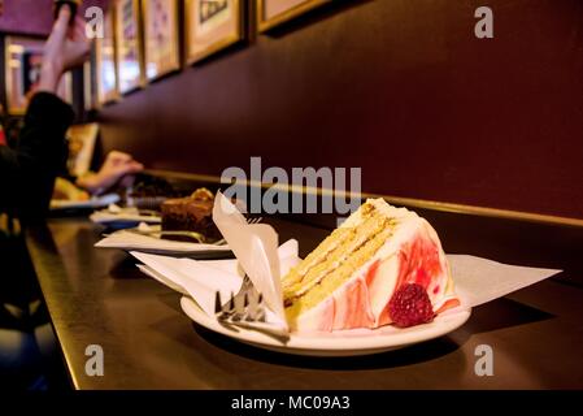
true length of the white round plate at (336, 338) (cm)	18.4
depth reading for the slice of cake at (372, 274) (cm)	61.4
